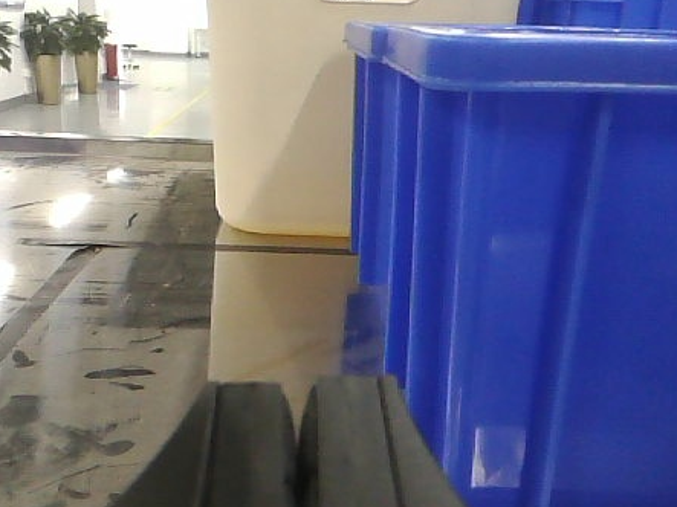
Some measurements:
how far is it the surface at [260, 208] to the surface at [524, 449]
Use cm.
Roughly 37.8cm.

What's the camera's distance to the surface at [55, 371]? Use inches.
14.3in, roughly.

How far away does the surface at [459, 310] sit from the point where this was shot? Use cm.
The camera is 23.7cm from the surface at [459, 310].

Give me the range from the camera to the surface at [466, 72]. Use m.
Looks like 0.195m.

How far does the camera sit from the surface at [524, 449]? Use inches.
Looks like 9.7in.

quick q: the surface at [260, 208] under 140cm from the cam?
yes

